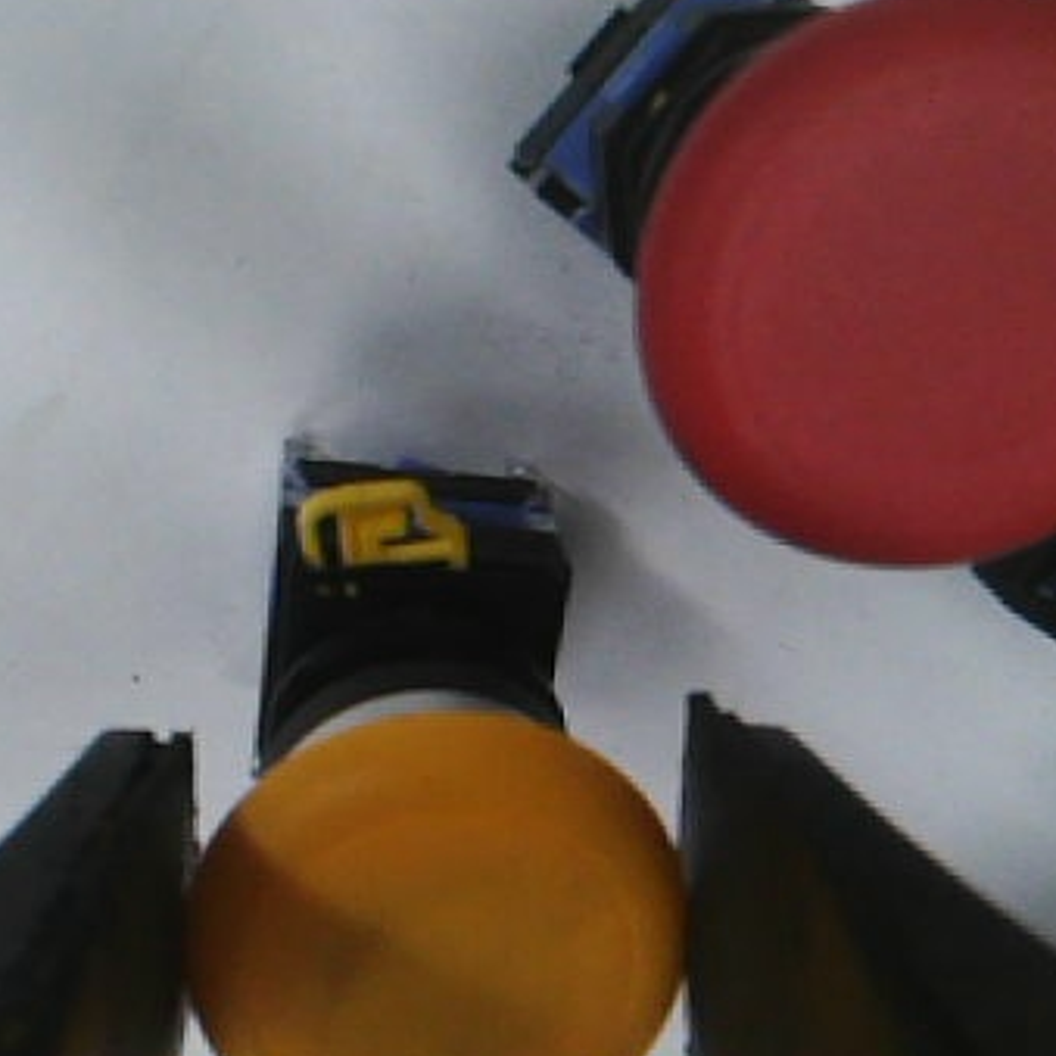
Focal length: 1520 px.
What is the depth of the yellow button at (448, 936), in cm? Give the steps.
Actual size: about 3.7 cm
Edges: (191, 936), (680, 936)
Size in the image = 680 - 191 = 489 px
Depth = focal length * actual size / size in the image = 1520 * 3.7 / 489 = 11.5 cm
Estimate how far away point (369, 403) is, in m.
0.18
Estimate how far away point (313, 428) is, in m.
0.18
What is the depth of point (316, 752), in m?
0.11
